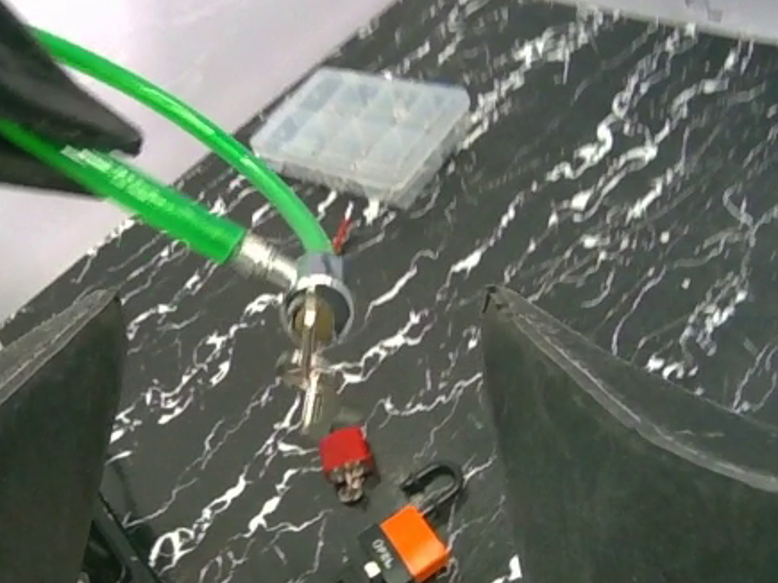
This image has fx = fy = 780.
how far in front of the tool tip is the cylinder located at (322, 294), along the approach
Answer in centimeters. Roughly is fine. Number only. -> 4
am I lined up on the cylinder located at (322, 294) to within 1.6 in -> no
